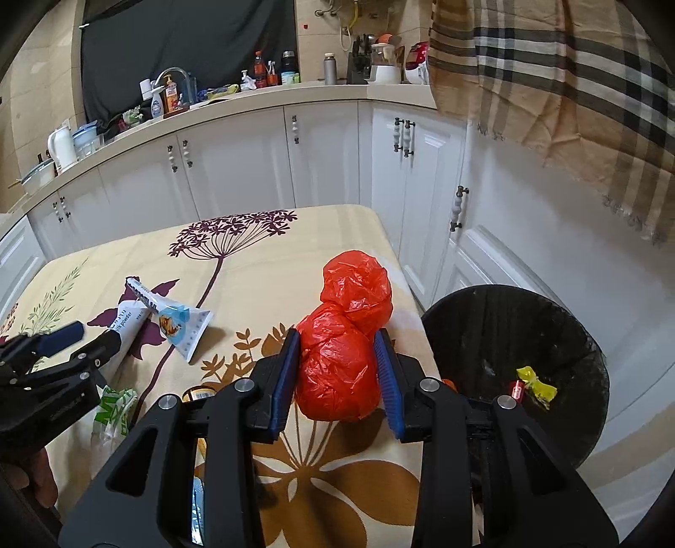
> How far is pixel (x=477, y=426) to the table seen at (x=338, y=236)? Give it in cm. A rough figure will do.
23 centimetres
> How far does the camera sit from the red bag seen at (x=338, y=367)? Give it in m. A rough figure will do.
0.10 metres
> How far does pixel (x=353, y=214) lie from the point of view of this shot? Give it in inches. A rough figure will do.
12 inches
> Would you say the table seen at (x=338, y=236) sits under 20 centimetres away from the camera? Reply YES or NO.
NO
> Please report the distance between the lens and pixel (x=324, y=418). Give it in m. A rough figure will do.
0.10 metres
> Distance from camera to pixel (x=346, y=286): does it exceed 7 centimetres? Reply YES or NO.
YES
